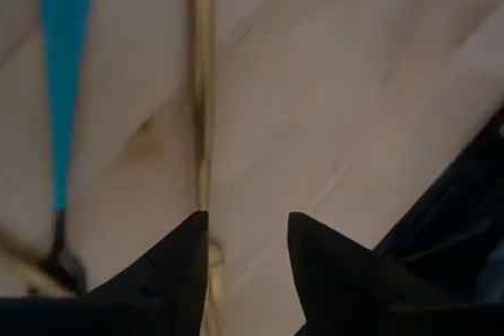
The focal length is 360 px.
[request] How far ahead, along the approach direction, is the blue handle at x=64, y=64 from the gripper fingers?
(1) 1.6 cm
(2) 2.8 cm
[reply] (2)
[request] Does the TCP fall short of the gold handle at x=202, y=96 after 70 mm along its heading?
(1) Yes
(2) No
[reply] (2)
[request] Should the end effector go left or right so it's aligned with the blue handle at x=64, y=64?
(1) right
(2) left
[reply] (2)
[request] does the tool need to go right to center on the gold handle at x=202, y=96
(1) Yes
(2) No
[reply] (2)
